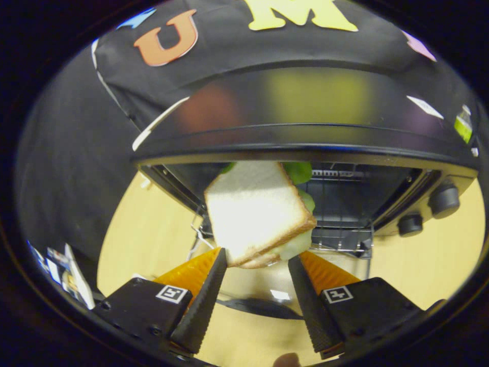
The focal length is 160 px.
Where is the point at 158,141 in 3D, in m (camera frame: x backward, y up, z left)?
(-0.127, 0.043, 0.078)

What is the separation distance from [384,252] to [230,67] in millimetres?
651

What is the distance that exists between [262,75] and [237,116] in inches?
5.30

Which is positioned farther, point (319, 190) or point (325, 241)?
point (319, 190)

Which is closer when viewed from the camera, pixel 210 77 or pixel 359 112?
pixel 359 112

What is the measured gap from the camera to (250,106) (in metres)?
0.12

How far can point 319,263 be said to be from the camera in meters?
0.10

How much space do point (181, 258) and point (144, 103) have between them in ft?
2.43

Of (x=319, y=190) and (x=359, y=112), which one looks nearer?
(x=359, y=112)

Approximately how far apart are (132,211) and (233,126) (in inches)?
17.81

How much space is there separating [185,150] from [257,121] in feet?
0.17

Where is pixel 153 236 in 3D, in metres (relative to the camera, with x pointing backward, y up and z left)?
(-0.309, -0.135, 0.210)

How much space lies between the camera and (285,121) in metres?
0.09

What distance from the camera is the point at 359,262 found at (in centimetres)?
16.4

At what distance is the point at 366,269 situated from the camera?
152mm

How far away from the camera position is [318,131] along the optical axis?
7.6 centimetres

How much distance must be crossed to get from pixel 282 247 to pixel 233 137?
97 mm

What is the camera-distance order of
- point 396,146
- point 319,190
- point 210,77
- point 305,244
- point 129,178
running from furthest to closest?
point 129,178 → point 210,77 → point 319,190 → point 305,244 → point 396,146

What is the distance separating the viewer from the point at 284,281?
0.617ft

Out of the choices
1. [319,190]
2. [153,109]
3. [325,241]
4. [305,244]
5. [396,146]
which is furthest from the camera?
[153,109]

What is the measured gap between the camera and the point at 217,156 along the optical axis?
0.319ft

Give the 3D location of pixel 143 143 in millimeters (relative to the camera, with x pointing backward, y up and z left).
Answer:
(-140, 47, 105)

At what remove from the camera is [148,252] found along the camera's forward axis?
0.28 metres
